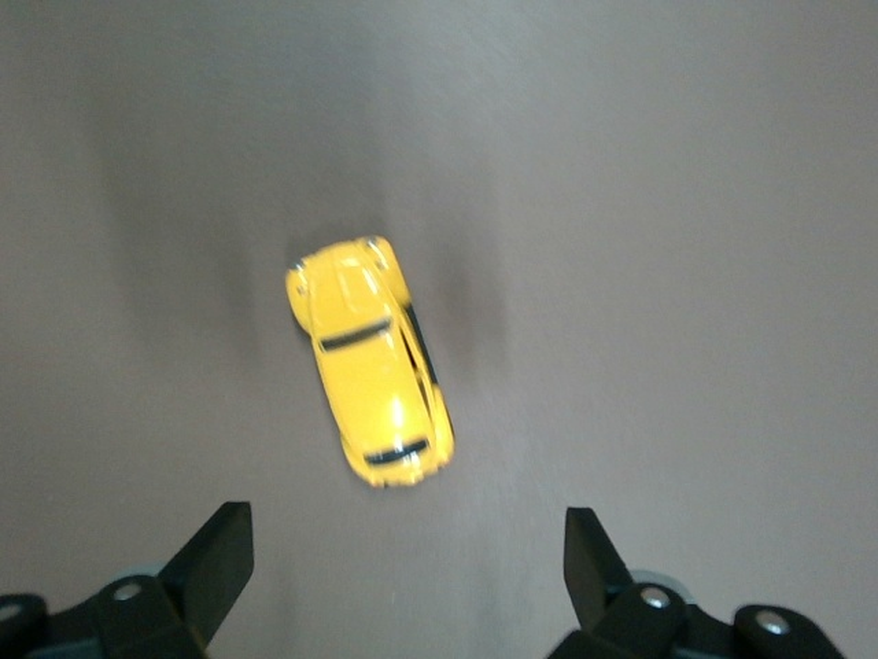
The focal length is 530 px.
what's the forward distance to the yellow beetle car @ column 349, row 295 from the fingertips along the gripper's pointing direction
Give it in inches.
1.9 in or so.
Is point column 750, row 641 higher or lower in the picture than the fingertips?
Point column 750, row 641 is lower in the picture.
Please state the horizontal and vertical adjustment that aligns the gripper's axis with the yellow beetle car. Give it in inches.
You'd go 1.0 in to the left and 2.9 in up.
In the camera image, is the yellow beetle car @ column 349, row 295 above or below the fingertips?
In the camera image, the yellow beetle car @ column 349, row 295 is above the fingertips.
